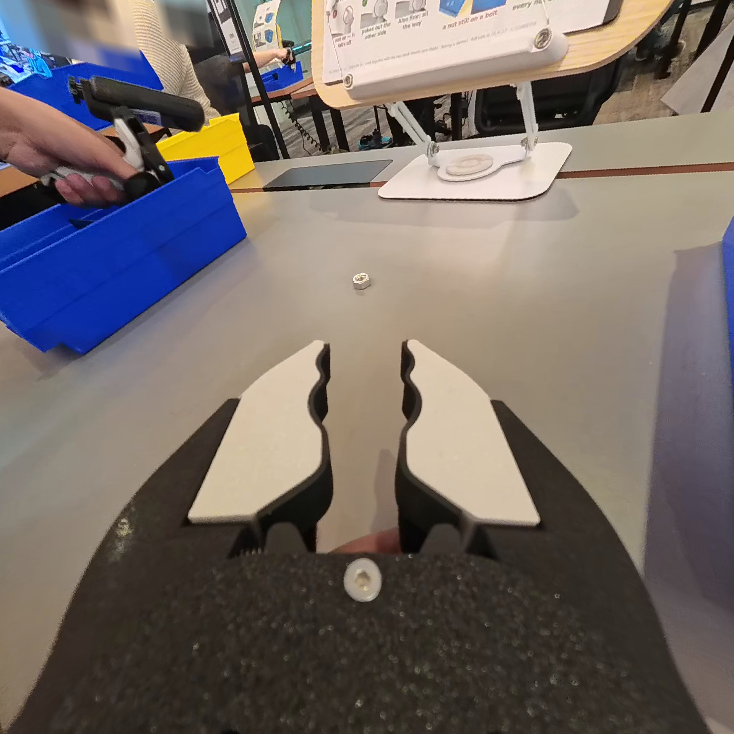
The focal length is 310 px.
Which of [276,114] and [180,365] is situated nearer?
[180,365]

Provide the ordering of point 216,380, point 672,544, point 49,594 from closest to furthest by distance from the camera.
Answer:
point 672,544 < point 49,594 < point 216,380

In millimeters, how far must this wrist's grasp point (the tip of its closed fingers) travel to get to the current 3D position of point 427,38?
347

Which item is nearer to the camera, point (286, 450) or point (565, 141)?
point (286, 450)

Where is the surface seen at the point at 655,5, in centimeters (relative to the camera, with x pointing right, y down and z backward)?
(20.1, -25.2, -21.5)

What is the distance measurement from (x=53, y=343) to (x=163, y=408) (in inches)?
6.85

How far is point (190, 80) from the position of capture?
1.067m

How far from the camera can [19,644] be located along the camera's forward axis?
16.3 centimetres

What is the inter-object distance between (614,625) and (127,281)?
0.460 metres

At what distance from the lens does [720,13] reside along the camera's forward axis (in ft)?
5.072

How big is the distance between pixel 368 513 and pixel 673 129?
0.565 metres

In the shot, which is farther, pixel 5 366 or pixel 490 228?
pixel 5 366

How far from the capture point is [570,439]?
16.8 cm

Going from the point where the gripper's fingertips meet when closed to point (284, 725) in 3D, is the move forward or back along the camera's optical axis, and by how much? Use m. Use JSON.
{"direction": "back", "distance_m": 0.107}

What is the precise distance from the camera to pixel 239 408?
89 millimetres

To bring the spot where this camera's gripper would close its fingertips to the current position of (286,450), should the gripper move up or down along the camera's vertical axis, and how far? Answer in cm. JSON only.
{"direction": "down", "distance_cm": 3.0}

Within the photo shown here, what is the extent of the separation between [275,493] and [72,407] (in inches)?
13.43

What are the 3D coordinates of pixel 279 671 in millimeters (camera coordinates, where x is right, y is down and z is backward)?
(-11, 40, -40)

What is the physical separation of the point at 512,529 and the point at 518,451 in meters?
0.021

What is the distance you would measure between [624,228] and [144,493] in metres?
0.378

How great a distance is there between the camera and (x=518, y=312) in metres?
0.238

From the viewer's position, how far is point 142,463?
0.741 feet

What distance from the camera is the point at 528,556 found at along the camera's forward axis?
0.184 ft

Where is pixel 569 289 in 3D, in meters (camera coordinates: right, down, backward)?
(0.158, -0.060, -0.241)

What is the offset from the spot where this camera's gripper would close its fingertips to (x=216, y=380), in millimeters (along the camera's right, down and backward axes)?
(-130, 21, -124)

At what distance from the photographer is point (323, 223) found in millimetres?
437

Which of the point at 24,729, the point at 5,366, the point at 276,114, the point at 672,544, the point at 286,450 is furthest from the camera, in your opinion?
the point at 276,114
